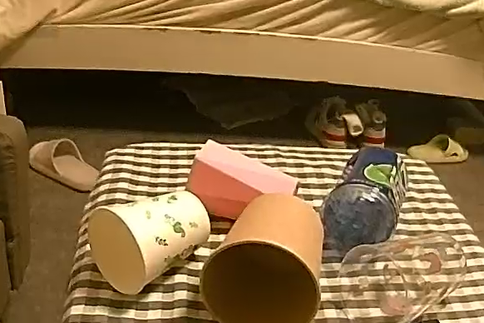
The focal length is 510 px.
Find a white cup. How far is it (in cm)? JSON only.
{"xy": [135, 240], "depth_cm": 36.3}
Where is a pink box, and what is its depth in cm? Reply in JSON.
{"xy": [229, 180], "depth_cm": 45.8}
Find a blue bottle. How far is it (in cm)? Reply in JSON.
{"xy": [363, 206], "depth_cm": 42.8}
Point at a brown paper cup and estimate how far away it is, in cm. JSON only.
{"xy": [260, 281], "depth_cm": 38.2}
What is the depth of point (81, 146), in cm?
157.8
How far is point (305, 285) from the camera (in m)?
0.358
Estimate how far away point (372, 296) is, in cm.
40.5
